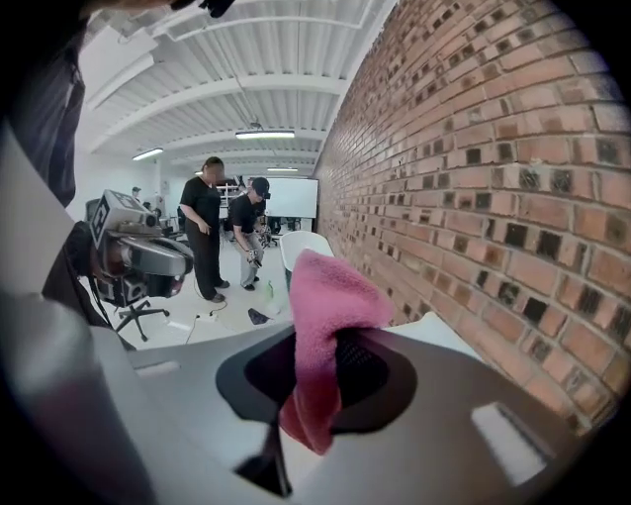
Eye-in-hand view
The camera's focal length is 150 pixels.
Measured in 3D, the distance from the cloth at (331, 317) to the point at (351, 115) is 1.73 m.
Depth-wise, of the cloth at (331, 317) and the point at (244, 326), the nearer is the cloth at (331, 317).
Between the point at (357, 258) and the point at (230, 122), the greater distance from the camera belongs to the point at (230, 122).
The depth at the point at (351, 115) is 1.11 m.
Measured in 3D, the distance from the point at (314, 195) to the point at (230, 122) is 2.51 m.
